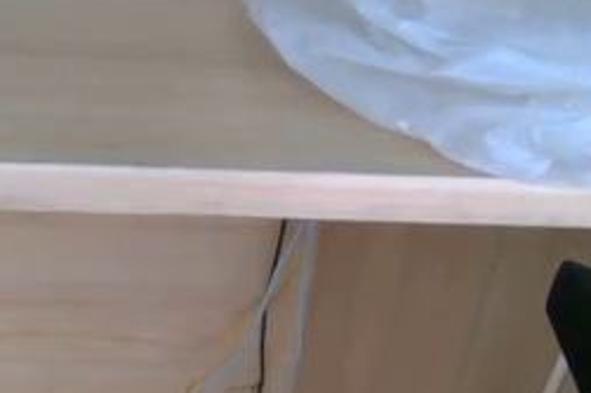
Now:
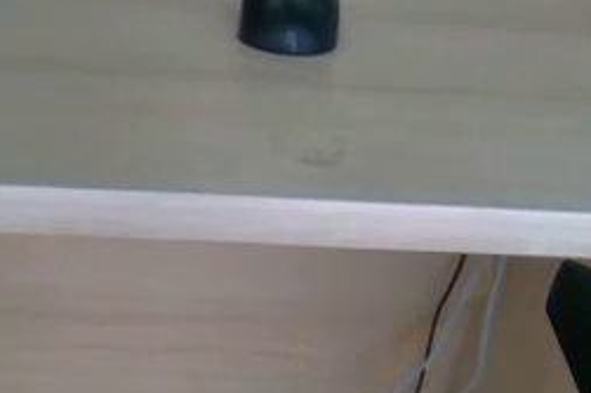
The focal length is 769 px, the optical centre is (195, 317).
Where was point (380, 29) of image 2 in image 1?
out of view
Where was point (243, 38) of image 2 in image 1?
out of view
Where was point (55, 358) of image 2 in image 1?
out of view
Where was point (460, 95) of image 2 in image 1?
out of view
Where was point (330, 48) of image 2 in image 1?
out of view
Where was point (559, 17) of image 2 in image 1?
out of view
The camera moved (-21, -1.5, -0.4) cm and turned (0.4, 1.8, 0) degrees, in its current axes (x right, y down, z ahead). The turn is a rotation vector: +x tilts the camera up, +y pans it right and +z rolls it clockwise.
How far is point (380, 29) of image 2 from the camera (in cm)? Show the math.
Same point in image 1: out of view, so can't triangulate
Depth ≈ 39.9 cm
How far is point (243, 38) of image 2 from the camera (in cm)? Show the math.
Same point in image 1: out of view, so can't triangulate
Depth ≈ 36.4 cm
